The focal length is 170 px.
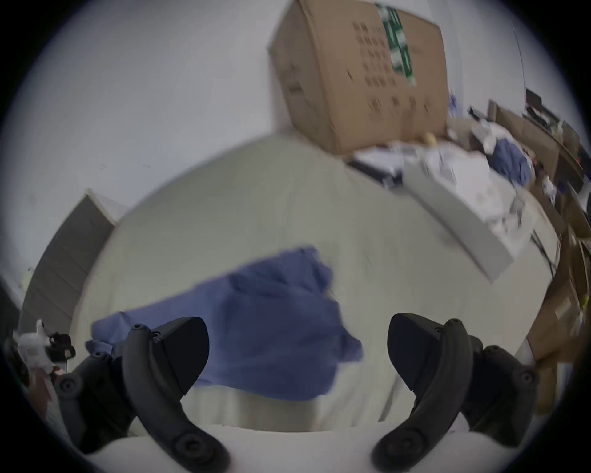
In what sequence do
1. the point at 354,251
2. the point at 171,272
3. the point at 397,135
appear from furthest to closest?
1. the point at 397,135
2. the point at 171,272
3. the point at 354,251

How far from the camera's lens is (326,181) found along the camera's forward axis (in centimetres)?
39.9

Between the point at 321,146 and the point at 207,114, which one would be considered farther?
the point at 207,114

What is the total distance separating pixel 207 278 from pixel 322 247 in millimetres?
213

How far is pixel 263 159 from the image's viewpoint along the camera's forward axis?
0.59 m

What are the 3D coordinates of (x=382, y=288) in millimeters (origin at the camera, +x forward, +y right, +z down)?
(211, 118, 70)

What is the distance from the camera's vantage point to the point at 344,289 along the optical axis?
22.5cm

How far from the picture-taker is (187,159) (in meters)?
0.85

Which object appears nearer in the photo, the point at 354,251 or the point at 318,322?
the point at 318,322

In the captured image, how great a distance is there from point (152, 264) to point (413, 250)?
0.58 m

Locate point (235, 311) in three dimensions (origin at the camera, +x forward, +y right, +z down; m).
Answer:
(0.222, -0.084, 0.104)

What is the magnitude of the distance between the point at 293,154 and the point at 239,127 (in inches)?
20.49

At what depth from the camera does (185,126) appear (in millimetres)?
720

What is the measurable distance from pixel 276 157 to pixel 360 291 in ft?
1.73

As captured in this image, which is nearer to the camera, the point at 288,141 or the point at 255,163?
the point at 255,163

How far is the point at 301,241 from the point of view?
29.6 cm

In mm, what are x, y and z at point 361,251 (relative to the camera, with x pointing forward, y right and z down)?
(257, 101, 23)

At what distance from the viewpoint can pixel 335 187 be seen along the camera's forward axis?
37.6cm

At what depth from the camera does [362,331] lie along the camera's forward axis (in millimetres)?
183

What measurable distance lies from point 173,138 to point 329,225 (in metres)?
1.03

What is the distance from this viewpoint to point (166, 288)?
0.30 meters

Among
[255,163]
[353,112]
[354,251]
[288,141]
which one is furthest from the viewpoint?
[288,141]

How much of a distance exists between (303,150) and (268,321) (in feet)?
1.81
